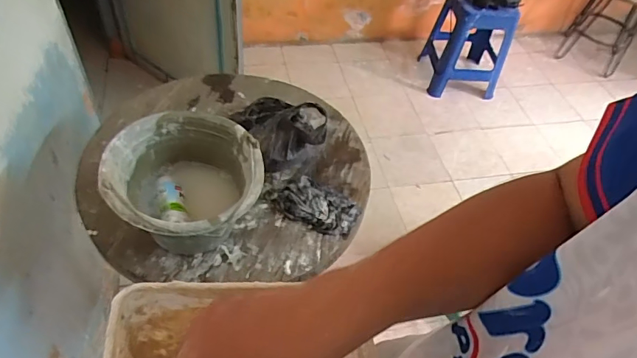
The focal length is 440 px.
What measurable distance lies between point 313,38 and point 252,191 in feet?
7.328

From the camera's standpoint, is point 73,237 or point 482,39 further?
point 482,39

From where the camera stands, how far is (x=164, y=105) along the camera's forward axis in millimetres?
1033

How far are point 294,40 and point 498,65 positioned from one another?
117.1 centimetres

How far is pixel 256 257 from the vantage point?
79.2 centimetres

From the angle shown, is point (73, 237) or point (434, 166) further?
point (434, 166)

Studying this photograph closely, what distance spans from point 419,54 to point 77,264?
2155 millimetres

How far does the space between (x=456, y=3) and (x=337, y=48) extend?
763mm

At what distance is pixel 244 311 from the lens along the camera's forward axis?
0.282 meters

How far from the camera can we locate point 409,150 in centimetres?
215.8

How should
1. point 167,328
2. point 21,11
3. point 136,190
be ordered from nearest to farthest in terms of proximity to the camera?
point 167,328, point 136,190, point 21,11

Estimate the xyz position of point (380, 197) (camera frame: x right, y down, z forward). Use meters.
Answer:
(0.267, 0.078, 1.915)

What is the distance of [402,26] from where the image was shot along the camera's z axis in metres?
2.786

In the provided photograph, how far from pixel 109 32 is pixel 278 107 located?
5.310 feet

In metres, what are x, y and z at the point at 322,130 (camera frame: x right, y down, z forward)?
(0.008, -0.099, 0.905)

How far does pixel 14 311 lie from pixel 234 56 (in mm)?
1259

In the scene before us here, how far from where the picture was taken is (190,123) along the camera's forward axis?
79.4cm

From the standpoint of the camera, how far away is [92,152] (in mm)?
911

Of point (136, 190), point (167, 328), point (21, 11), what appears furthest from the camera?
point (21, 11)

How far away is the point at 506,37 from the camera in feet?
7.232

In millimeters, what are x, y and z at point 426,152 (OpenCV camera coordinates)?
(530, -132, 2166)

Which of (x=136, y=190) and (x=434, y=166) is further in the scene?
(x=434, y=166)

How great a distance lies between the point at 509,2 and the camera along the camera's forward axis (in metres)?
2.154
